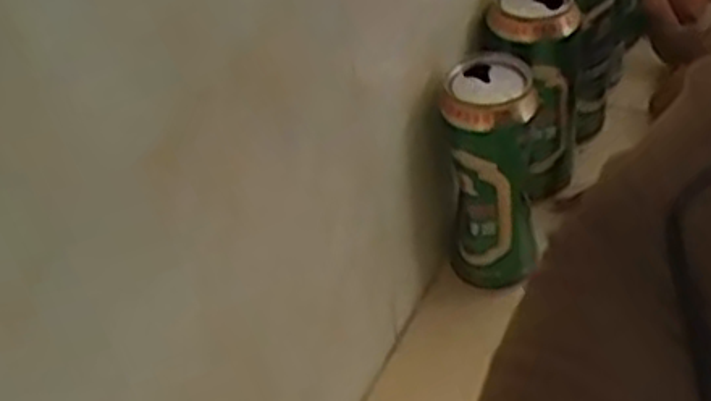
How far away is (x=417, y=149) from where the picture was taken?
0.63 meters

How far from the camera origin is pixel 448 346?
0.66 m

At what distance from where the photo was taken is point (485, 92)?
1.943 feet

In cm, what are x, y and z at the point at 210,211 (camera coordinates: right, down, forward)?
(-6.1, 0.5, 41.7)

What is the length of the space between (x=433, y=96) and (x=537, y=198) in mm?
154

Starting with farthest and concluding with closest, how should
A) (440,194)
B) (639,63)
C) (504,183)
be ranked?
(639,63), (440,194), (504,183)

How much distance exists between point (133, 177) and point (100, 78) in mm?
39

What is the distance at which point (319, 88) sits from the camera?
0.48 m

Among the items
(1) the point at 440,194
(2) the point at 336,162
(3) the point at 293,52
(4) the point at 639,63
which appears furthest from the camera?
(4) the point at 639,63

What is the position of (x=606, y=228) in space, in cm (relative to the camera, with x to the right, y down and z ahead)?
(8.2, 0.9, 31.6)

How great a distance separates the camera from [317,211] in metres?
0.50

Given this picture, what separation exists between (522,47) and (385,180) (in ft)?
0.47

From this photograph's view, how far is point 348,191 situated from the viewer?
53.7cm

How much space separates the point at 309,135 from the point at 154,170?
10.6cm

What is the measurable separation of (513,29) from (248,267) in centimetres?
28.3

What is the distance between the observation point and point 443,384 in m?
0.64

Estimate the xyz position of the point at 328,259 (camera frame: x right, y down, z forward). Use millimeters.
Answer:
(-15, 33, 541)

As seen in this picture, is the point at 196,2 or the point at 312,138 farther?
the point at 312,138

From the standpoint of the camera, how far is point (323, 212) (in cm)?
51.0

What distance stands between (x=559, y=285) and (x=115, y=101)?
0.18 metres

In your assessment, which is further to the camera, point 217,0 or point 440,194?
point 440,194

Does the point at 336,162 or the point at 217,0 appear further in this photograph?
the point at 336,162

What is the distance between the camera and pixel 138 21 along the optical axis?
361 mm
